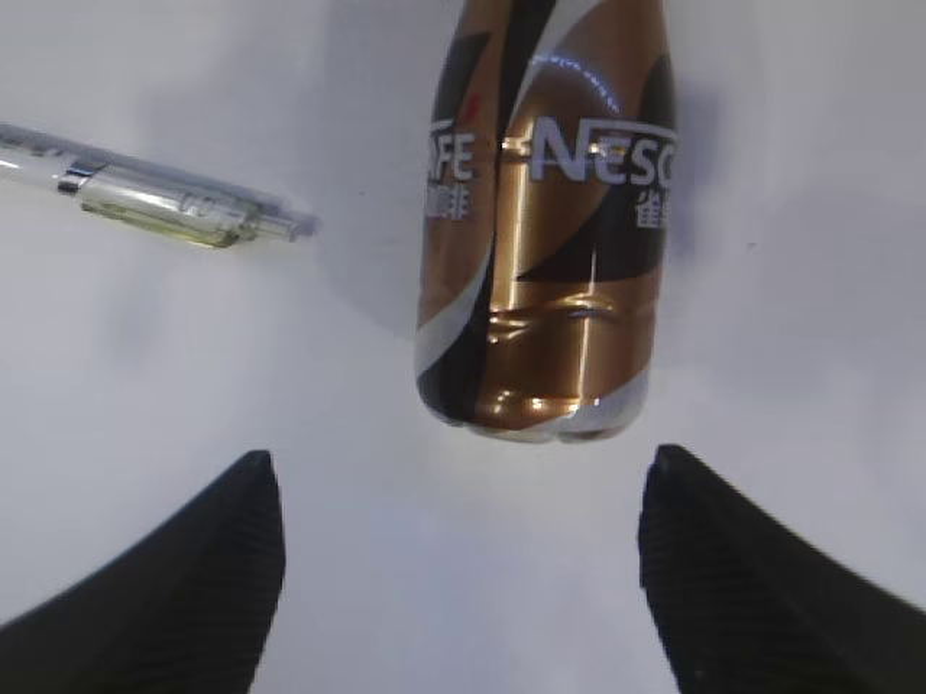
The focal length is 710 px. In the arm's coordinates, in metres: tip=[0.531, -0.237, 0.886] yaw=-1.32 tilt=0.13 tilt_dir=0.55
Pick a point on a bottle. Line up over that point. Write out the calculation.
Bottle: pixel (547, 208)
Where the gripper would land: (462, 384)
Error right in the picture ≈ 0.017 m
Error up in the picture ≈ 0.039 m
Picture right, in the arm's axes = (cos(yaw), sin(yaw)) = (cos(-1.32), sin(-1.32)) = (0.248, -0.969)
Picture up, in the arm's axes = (-sin(yaw), cos(yaw)) = (0.969, 0.248)
Move = error right × picture right + error up × picture up = 0.017 × (0.248, -0.969) + 0.039 × (0.969, 0.248) = (0.042, -0.007) m
New position = tip + move = (0.531, -0.237) + (0.042, -0.007) = (0.573, -0.244) m
Distance to move = √(0.042² + (-0.007)²) = 0.043 m
Lined up already (within 0.02 m)? 0.043 ≥ 0.02, so no
